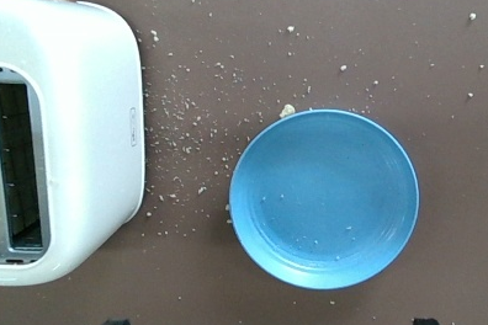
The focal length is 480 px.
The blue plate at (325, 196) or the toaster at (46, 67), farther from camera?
The blue plate
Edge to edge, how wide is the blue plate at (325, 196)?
197 millimetres
